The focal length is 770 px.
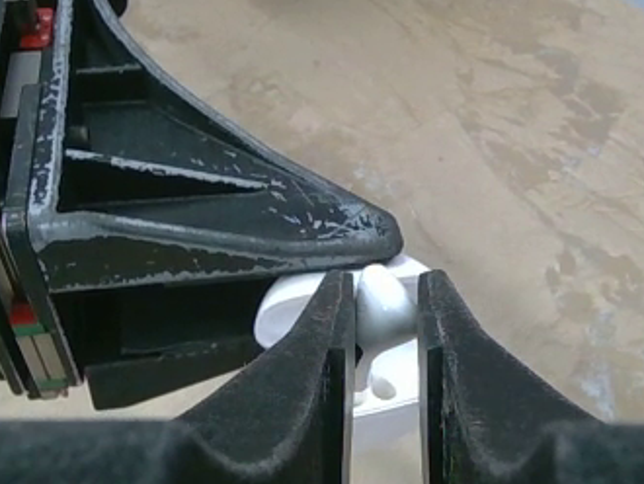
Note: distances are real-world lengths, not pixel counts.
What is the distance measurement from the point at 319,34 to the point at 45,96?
0.331 m

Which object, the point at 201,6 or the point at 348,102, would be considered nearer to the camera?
the point at 348,102

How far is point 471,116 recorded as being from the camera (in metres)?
0.445

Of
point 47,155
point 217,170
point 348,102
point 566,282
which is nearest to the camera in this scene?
point 47,155

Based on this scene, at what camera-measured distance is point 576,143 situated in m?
0.428

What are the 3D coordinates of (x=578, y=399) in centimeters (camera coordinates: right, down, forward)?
(11.8, 7.2, 34.6)

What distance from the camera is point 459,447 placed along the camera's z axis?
0.066 meters

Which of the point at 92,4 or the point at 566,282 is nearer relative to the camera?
the point at 92,4

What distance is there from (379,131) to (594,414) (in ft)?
0.645

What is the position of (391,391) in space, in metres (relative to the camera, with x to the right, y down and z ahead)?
(0.017, 0.035, 0.181)

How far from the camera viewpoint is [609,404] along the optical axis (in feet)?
1.127

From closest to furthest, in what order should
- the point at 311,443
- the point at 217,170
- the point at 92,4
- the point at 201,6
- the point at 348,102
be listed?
the point at 311,443
the point at 217,170
the point at 92,4
the point at 348,102
the point at 201,6

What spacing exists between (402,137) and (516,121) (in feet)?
0.223

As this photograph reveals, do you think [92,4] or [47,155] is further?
[92,4]

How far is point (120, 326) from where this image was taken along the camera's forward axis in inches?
7.72

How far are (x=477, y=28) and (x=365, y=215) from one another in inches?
13.38

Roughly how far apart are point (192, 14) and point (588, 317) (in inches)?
12.64

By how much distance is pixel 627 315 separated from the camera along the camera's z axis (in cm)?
36.7

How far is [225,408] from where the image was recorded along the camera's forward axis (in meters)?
0.084

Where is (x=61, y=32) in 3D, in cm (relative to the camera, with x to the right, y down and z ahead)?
(-6.6, -5.4, 20.0)

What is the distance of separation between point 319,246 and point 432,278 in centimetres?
4.6

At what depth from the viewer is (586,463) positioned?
0.034 metres

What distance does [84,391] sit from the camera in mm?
376
